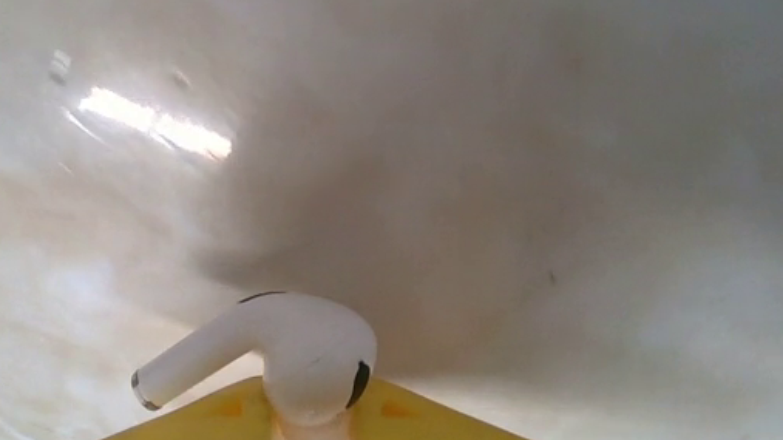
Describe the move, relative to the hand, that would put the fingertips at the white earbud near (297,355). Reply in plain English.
Approximately 2mm to the left, 15mm up and 5mm back.
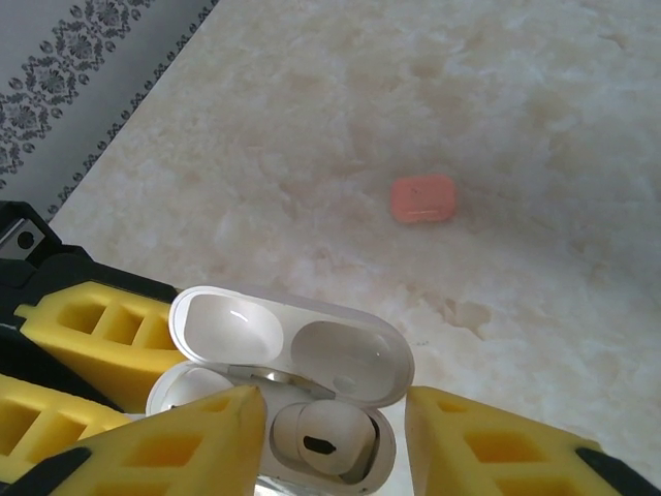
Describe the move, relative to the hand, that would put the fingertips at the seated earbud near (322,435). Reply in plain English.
Approximately 2mm to the left, 4mm down and 5mm back.
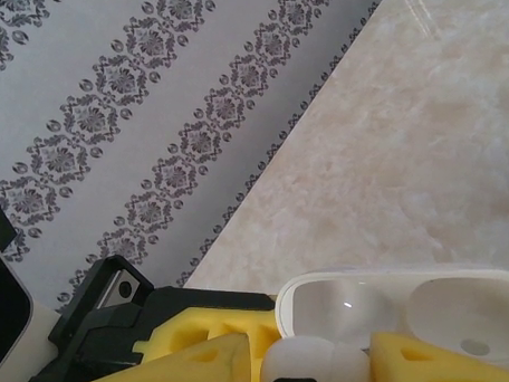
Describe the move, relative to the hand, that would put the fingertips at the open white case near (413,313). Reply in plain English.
Approximately 23mm to the right, 6mm up and 6mm forward.
